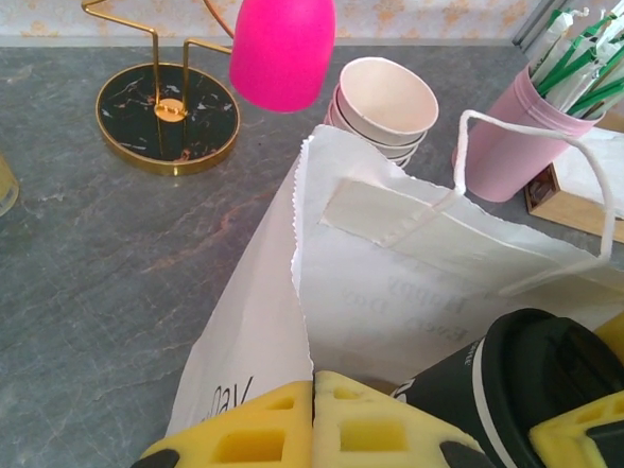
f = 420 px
Between the white paper bag @ (427,274) and the black-lidded coffee cup @ (533,374), the one that comes first in depth is the black-lidded coffee cup.
Of point (280,409) and point (534,318), nearest the camera position is point (280,409).
From the look of it, point (323,201) is 19.2 centimetres from the camera.
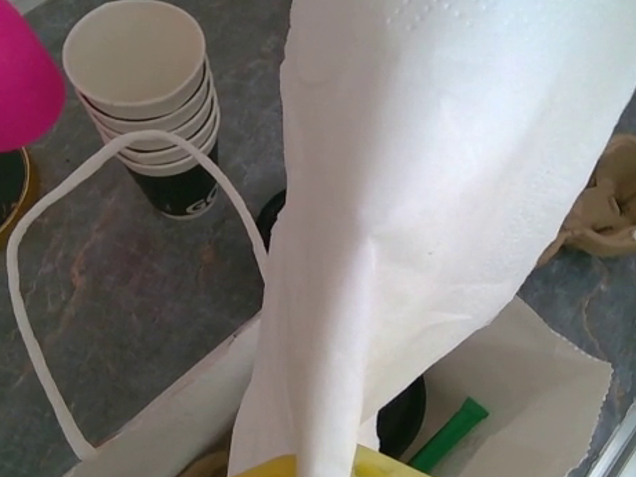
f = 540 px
Between the green stick @ (446,436) and point (604,160), the one that comes first in depth is the green stick @ (446,436).
Of point (498,21) and point (588,192), nearest the camera position is point (498,21).
From the look of it, the round black lid @ (403,419) is 29.2 centimetres from the camera.
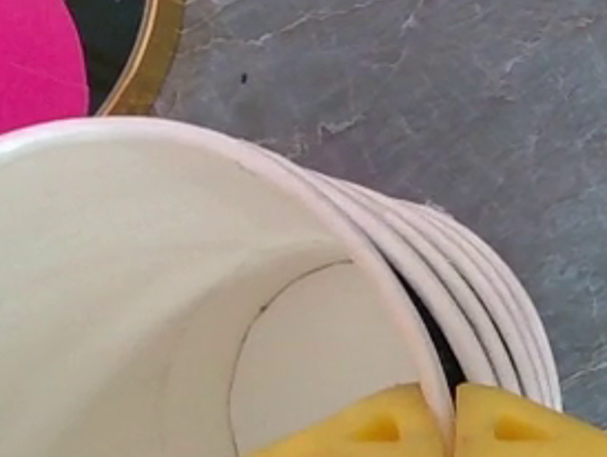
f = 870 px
Between point (304,387) and point (574,367), the one that comes first in depth is point (304,387).
Of point (397,45) and point (435,300), nearest the camera position is point (435,300).
From the look of it, point (391,158) is 29.2 centimetres from the camera.
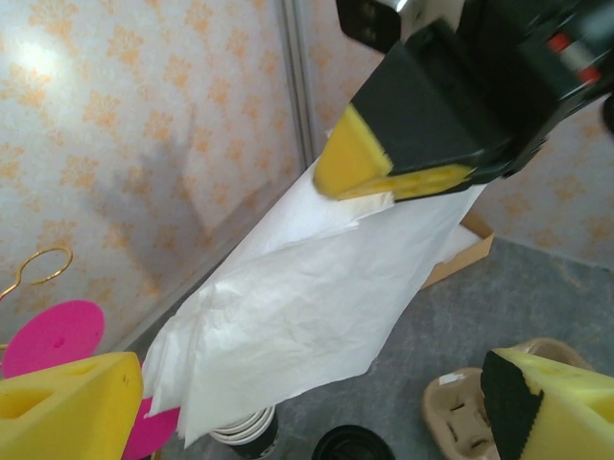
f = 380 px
Between the empty brown two-cup carrier @ (460,413) and point (512,51), the one that comes first in depth is point (512,51).
Of point (427,321) and point (52,200), nearest the camera position is point (52,200).
From the look of it, point (218,333) is 20.1 centimetres from the camera.
